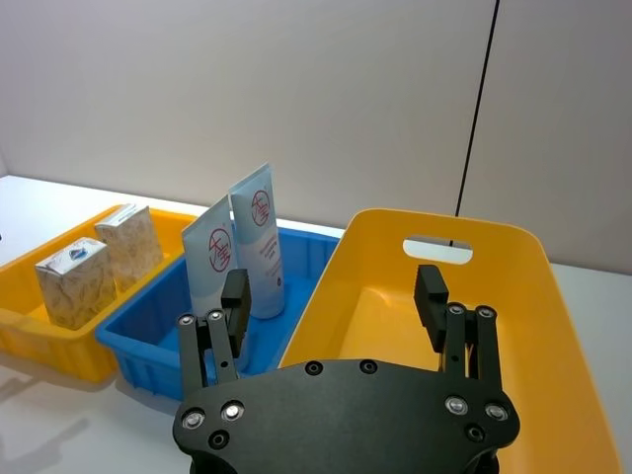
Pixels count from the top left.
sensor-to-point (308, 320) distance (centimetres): 32
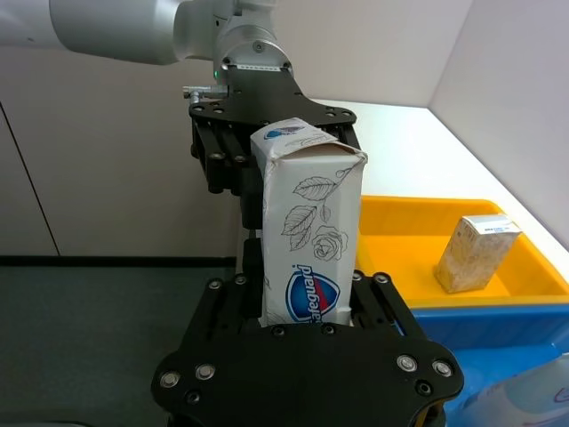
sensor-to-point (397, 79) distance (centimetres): 90
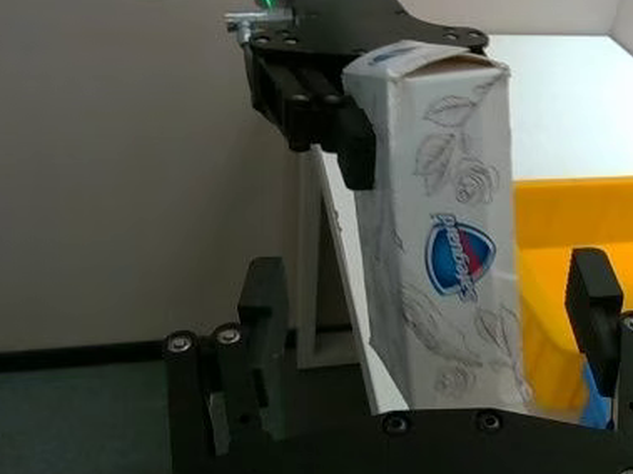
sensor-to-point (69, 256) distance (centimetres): 115
